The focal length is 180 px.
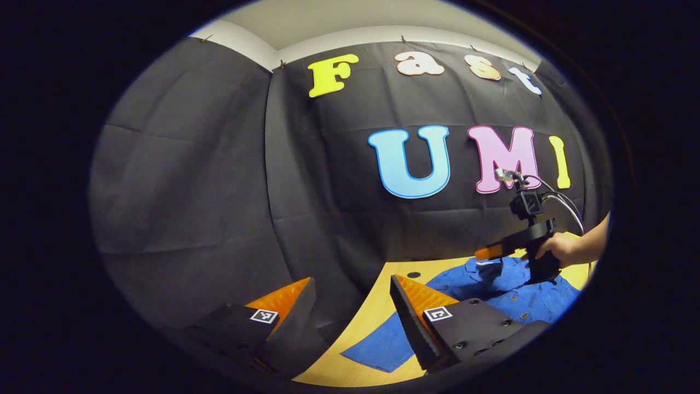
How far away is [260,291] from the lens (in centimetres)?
52.9

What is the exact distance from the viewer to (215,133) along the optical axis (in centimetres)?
48.1

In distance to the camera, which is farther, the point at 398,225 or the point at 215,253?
the point at 398,225

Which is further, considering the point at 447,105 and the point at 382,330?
the point at 447,105

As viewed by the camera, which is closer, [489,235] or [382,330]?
[382,330]

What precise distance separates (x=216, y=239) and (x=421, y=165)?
2.707ft

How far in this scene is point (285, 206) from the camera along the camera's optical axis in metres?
0.70

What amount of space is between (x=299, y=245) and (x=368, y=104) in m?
0.76

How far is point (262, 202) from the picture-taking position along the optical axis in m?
0.64

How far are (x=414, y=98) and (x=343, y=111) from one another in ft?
1.05

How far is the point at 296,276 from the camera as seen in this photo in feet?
2.23

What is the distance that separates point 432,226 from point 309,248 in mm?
544

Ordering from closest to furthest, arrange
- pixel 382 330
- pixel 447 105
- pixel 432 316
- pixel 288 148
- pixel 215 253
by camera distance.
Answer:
pixel 432 316, pixel 382 330, pixel 215 253, pixel 447 105, pixel 288 148

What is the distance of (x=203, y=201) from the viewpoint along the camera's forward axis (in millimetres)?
443

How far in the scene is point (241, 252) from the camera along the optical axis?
20.79 inches

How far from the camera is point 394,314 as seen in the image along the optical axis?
347 mm

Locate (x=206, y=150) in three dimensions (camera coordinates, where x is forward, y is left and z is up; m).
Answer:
(0.456, 0.530, 0.215)

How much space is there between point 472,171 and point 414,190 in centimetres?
26.4

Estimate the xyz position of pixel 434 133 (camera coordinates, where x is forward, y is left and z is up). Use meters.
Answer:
(0.586, -0.333, 0.307)

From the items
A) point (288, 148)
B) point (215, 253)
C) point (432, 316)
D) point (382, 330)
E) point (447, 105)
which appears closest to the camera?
point (432, 316)

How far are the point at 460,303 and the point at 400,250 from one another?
2.391 feet

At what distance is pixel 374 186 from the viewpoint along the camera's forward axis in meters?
0.72

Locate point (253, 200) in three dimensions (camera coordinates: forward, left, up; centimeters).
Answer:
(60.8, 37.6, 0.5)
